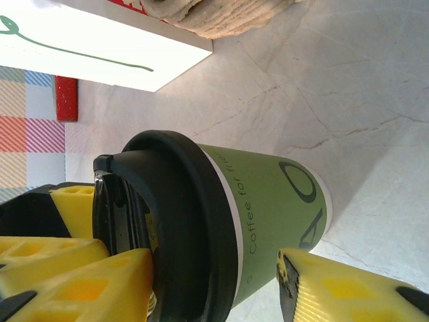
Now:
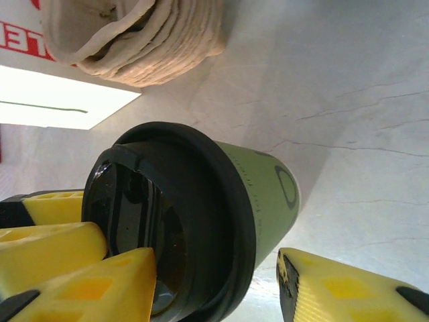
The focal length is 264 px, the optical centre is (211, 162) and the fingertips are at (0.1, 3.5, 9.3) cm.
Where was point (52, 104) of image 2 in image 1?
[118, 58]
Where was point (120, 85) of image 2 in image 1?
[189, 36]
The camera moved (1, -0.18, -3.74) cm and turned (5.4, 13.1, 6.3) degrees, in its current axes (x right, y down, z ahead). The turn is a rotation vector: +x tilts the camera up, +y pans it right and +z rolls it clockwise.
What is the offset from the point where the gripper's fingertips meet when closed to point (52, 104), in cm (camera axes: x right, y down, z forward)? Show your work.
In image 1: (118, 58)
Lens distortion: small
With the camera's turn undone = (118, 58) rotated by (-5.4, -13.1, -6.3) degrees = (36, 90)
Parallax in x = 36 − 52 = -16 px
Pixels from centre = 36 − 211 = -175 px
Depth = (focal length × move right − pixels from centre × move ahead) ÷ parallax = (264 × 1 − (-175) × (-3.74)) ÷ (-16) = (264 − 654.5) ÷ (-16) = -390.5 ÷ (-16) = 24.4 cm
Right of the camera = (x − centre x) × depth ÷ focal length = (52 − 211) × 24.4 ÷ 264 = -14.7 cm
Down from the camera = (y − centre y) × depth ÷ focal length = (104 − 162) × 24.4 ÷ 264 = -5.4 cm
Offset = (right, down, depth) − fingertips = (-14.7, -5.4, 24.4) − (0.1, 3.5, 9.3) = (-14.8, -8.9, 15.1) cm
Between the fingers? no
